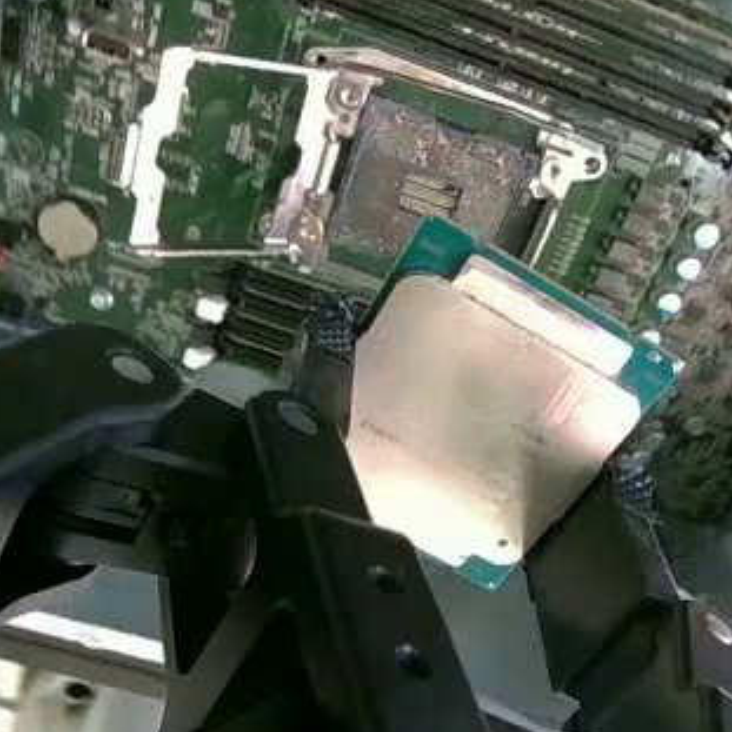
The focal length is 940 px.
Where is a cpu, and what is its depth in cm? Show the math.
Location: (504, 420)
Endpoints: (359, 338), (590, 479)
Apparent span = √((590 - 359)² + (479 - 338)²) = 271 px
True span ≈ 4.3 cm
Depth = focal length · true span / apparent span = 940 · 4.3 / 271 = 14.9 cm
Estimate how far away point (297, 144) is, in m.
0.304
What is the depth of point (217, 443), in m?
0.110
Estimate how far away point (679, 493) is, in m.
0.381
